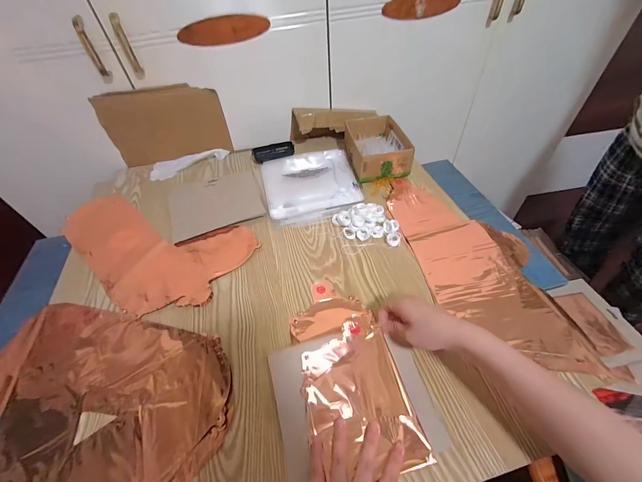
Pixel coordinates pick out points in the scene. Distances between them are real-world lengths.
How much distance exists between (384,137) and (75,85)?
39.86 inches

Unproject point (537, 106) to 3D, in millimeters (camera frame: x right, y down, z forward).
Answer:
(880, -548, 1163)

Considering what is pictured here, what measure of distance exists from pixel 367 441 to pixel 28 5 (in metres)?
1.331

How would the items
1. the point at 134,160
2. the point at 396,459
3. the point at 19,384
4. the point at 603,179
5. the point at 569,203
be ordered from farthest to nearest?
the point at 569,203 → the point at 603,179 → the point at 134,160 → the point at 19,384 → the point at 396,459

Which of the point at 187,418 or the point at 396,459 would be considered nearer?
the point at 396,459

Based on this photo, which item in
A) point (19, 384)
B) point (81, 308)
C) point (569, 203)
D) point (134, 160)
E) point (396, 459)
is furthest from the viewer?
point (569, 203)

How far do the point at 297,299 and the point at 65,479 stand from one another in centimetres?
34.8

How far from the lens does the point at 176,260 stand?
0.547m

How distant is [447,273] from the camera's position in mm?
493

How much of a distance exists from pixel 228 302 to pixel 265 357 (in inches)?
4.70

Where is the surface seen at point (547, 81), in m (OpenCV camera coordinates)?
(0.861, -0.606, 1.087)

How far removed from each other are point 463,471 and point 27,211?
1207 mm

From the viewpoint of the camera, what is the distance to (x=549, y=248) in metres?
0.810

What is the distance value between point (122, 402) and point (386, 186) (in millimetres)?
613

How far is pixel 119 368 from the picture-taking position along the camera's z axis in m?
0.421

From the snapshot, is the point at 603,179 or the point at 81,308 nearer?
the point at 81,308

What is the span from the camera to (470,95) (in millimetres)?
911

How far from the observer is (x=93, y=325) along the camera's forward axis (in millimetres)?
471

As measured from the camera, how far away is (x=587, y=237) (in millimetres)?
1016

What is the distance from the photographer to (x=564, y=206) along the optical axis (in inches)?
42.39

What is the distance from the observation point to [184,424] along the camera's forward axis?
0.366m

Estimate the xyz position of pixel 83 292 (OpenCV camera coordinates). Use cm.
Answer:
(-42.9, 9.3, 51.6)

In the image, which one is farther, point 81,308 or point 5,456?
point 81,308
